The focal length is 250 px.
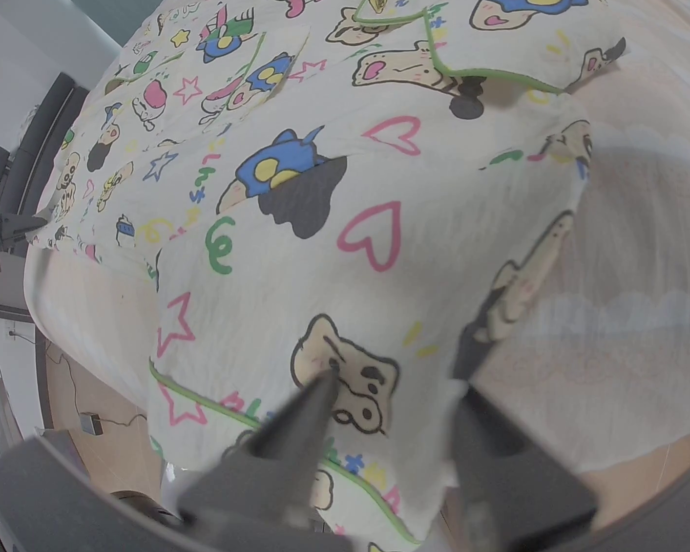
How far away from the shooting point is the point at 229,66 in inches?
5.28

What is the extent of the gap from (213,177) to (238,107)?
0.042 m

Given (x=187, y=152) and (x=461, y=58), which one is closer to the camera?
(x=461, y=58)

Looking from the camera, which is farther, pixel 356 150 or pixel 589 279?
pixel 356 150

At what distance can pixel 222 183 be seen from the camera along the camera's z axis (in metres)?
0.132

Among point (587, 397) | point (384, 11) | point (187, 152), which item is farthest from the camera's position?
point (187, 152)

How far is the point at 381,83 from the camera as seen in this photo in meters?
0.086

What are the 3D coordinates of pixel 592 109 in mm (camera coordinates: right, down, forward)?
(107, -70, 63)

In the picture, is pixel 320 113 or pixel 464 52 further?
pixel 320 113

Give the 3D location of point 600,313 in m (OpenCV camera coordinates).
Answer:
(0.089, 0.017, 0.063)

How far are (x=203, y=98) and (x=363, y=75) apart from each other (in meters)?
0.118

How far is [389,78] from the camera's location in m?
0.084

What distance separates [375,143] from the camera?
11.0 centimetres

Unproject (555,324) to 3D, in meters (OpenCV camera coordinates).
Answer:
(0.071, 0.019, 0.069)

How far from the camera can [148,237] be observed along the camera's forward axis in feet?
0.390

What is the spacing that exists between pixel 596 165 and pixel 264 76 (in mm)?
176

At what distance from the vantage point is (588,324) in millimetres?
65

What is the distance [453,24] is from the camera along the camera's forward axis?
0.228 feet

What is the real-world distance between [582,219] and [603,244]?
0.012 m

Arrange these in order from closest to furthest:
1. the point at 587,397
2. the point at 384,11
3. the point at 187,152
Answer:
1. the point at 587,397
2. the point at 384,11
3. the point at 187,152

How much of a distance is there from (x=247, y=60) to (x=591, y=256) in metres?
0.221

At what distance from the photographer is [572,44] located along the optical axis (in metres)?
0.047

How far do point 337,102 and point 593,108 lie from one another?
0.124 meters
